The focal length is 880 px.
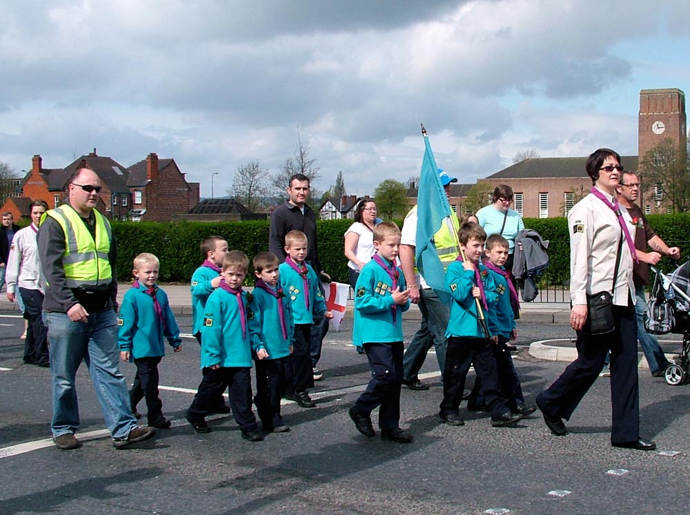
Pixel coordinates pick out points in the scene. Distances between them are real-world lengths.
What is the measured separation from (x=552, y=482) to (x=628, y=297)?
1419 mm

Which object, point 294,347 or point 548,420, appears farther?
point 294,347

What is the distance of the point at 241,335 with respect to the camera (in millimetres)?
6484

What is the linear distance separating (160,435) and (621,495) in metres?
3.34

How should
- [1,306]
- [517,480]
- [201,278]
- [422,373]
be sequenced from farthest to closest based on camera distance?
[1,306], [422,373], [201,278], [517,480]

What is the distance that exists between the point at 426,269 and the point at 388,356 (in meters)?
0.95

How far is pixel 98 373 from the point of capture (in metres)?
6.12

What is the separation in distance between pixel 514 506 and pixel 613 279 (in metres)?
1.81

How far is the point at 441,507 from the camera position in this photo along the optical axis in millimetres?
4715

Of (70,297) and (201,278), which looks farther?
(201,278)

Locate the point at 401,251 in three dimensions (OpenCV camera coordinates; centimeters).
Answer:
(46, -5, 720)

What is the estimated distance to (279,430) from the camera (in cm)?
659

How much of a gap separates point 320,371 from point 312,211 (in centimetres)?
176

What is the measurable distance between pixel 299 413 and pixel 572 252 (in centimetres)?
266

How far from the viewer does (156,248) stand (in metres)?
24.9

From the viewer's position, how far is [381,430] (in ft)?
20.8

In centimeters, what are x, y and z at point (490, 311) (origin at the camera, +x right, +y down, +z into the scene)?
(115, 43, 694)

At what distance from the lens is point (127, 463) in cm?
577

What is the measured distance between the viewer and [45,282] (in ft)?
19.7

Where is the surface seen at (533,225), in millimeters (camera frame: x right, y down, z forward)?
(4572, -777, 21422)

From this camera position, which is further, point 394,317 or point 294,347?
point 294,347

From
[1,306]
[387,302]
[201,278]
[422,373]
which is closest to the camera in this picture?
[387,302]

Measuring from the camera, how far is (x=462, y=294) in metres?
6.61
